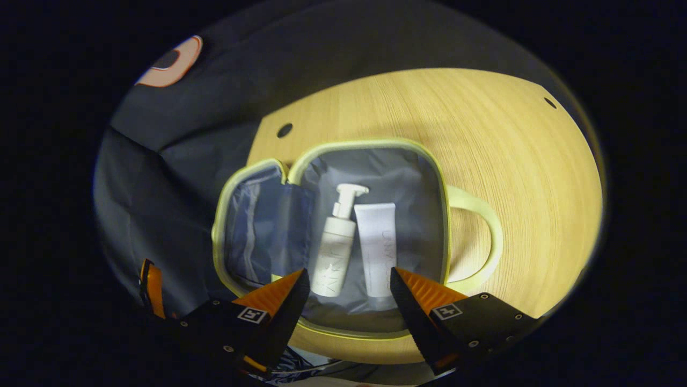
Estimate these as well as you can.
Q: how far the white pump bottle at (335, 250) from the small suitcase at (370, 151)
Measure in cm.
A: about 17.7 centimetres
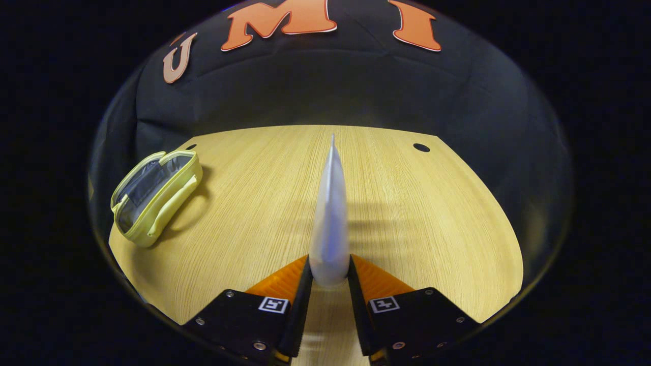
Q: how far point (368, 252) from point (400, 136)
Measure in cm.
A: about 45.8 centimetres
